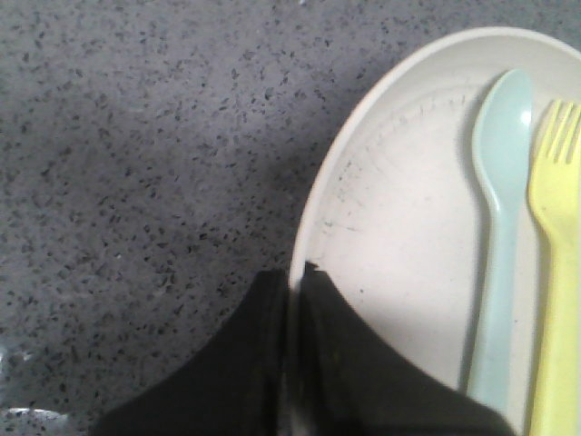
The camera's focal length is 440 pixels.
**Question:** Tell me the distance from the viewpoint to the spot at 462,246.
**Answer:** Close to 6.9 in.

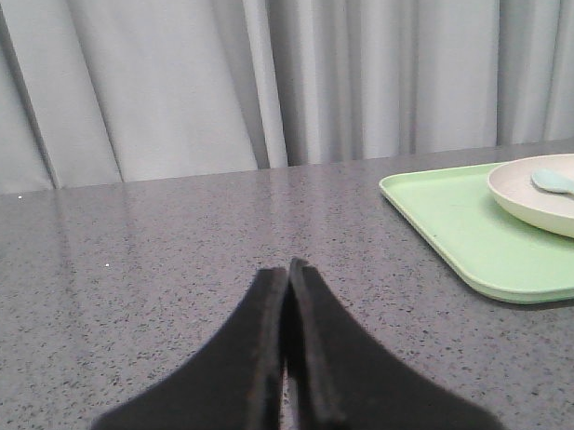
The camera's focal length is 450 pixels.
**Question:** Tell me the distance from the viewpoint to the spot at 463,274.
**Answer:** Close to 12.0 in.

